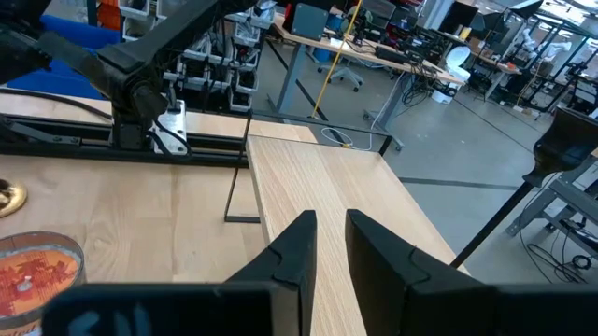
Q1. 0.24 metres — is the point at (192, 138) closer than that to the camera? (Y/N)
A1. N

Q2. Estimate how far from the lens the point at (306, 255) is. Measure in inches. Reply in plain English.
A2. From the lens, the point at (306, 255) is about 2.7 inches away.

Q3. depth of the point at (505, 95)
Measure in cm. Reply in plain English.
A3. Along the camera's viewing axis, the point at (505, 95) is 531.3 centimetres out.

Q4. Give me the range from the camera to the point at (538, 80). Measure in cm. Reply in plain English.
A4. The range from the camera to the point at (538, 80) is 506.7 centimetres.

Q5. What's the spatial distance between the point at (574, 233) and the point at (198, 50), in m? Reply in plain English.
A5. The distance of the point at (574, 233) from the point at (198, 50) is about 2.913 metres.

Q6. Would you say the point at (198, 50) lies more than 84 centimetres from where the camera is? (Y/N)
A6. Y

